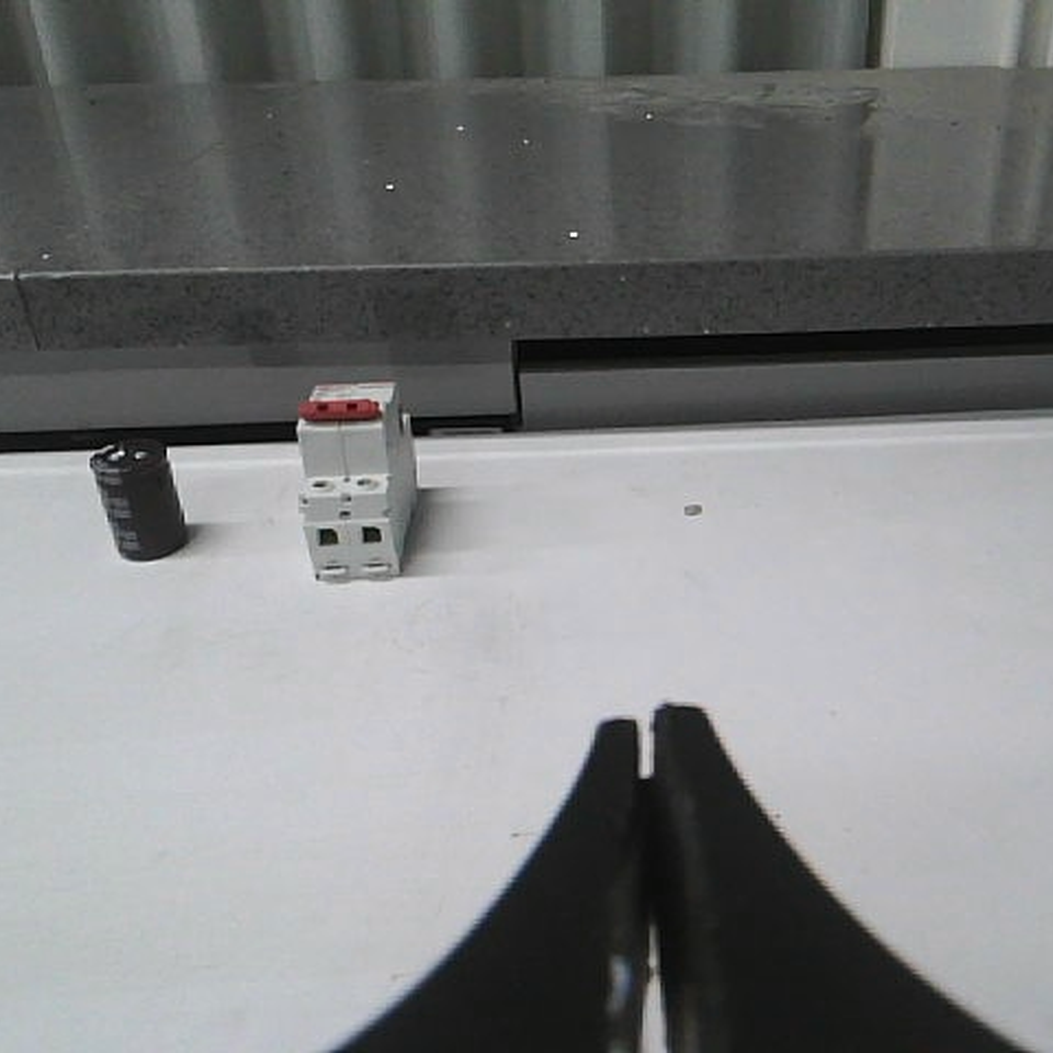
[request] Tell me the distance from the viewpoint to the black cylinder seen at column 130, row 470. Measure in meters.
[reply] Along the camera's viewing axis, the black cylinder seen at column 130, row 470 is 0.458 meters out.
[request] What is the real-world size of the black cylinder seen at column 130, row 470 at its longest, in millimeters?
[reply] End to end, the black cylinder seen at column 130, row 470 spans about 52 millimeters.
